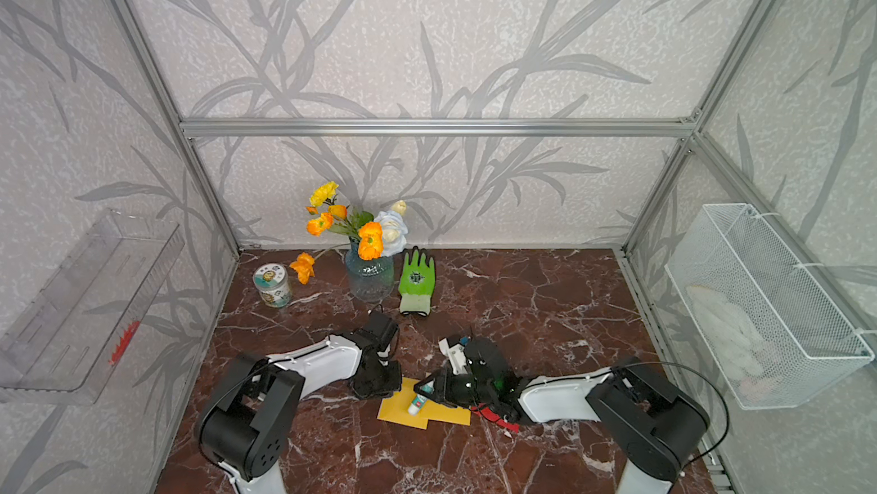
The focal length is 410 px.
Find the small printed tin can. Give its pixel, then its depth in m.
(273, 285), 1.050 m
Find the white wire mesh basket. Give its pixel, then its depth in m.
(771, 346), 0.768 m
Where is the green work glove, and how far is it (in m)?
(416, 285), 1.137 m
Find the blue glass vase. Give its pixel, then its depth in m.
(371, 281), 1.112 m
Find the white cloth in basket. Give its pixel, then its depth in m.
(737, 345), 0.770 m
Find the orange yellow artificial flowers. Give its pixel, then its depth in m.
(383, 234), 0.798 m
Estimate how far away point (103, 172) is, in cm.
76.3
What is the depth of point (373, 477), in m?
0.827
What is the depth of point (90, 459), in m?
0.735
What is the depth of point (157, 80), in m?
0.862
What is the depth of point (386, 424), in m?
0.893
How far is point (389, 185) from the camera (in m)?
1.115
